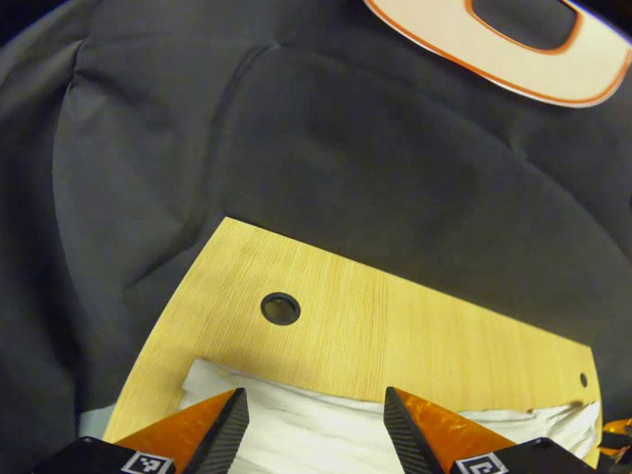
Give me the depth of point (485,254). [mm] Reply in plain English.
I'd say 387 millimeters.
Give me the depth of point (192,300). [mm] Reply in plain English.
I'd say 346 millimeters.
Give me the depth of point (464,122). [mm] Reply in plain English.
I'd say 256 millimeters.
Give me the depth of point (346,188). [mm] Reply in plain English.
I'd say 387 millimeters.
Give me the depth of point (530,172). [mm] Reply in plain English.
I'd say 258 millimeters.
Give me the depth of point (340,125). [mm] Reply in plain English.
I'd say 315 millimeters.
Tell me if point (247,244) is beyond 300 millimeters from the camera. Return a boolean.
True
